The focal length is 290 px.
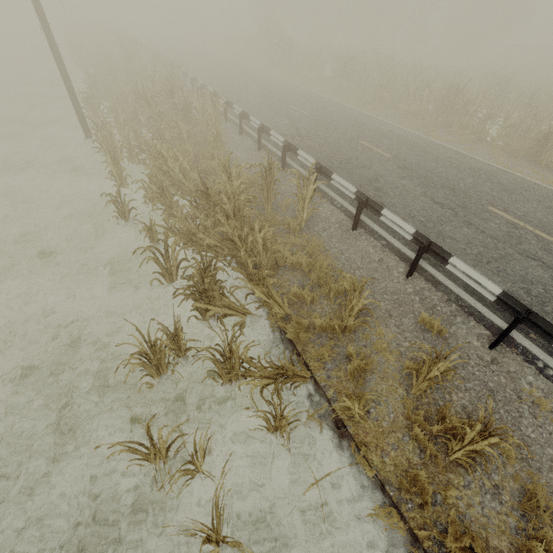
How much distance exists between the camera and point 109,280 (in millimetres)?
7232

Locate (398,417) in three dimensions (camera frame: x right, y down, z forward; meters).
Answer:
(1.80, 2.06, 4.38)

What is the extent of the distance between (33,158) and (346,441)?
49.6ft

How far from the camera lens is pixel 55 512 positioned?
4.02 meters

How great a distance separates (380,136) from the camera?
12.8 m

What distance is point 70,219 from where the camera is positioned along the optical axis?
356 inches

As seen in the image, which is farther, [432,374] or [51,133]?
[51,133]

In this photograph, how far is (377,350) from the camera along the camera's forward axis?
5.14m

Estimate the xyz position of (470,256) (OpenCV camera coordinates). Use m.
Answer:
(4.53, -0.48, 6.90)

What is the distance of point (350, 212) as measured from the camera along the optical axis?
8312 mm

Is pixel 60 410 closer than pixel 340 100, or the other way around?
pixel 60 410

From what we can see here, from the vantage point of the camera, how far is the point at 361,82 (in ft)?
65.9

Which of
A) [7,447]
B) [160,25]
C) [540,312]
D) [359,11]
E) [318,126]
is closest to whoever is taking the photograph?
[7,447]

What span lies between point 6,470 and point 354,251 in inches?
291

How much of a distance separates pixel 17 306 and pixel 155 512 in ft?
17.8

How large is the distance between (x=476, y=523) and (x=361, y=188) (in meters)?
8.05

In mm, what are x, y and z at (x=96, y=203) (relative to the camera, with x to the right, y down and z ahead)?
(-6043, -2446, 9777)

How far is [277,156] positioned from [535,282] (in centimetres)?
863

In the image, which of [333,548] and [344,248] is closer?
[333,548]

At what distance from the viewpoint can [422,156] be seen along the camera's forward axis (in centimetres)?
1127

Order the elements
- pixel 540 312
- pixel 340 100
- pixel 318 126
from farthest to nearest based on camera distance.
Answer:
pixel 340 100 → pixel 318 126 → pixel 540 312

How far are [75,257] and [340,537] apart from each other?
27.2 ft

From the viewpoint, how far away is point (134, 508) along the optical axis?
409 cm
